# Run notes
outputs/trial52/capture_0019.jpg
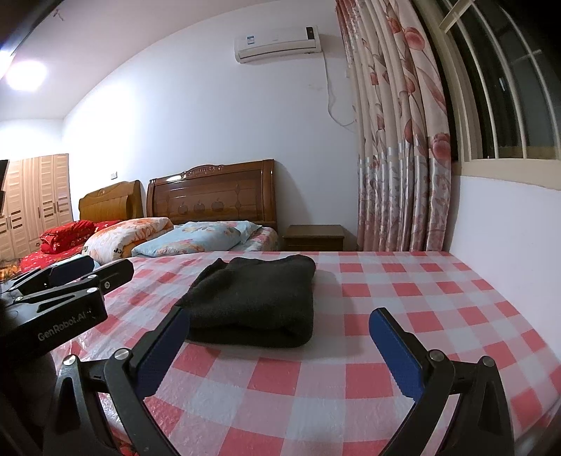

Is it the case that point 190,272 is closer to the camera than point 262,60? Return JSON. {"result": true}
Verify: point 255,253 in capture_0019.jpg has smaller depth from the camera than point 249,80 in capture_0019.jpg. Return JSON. {"result": true}
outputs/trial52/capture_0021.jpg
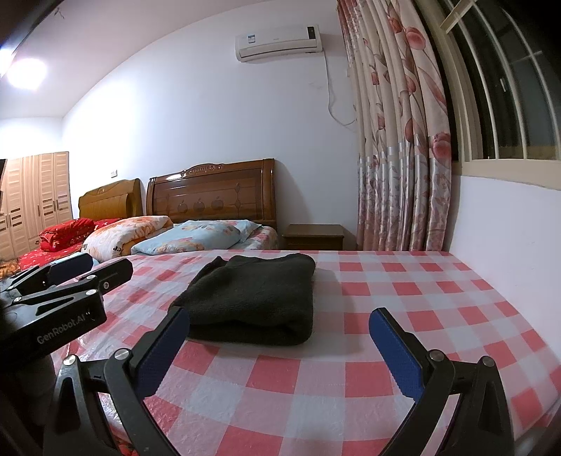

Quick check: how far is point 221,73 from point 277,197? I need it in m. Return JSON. {"result_m": 1.499}
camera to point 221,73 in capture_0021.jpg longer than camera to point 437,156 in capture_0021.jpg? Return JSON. {"result": true}
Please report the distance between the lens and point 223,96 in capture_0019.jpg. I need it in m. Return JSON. {"result_m": 1.727}
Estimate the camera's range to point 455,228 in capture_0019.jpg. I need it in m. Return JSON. {"result_m": 0.491}
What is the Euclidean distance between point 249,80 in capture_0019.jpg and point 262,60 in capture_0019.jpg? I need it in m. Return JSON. {"result_m": 0.276}
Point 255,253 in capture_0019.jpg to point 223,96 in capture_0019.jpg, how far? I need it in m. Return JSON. {"result_m": 1.923}
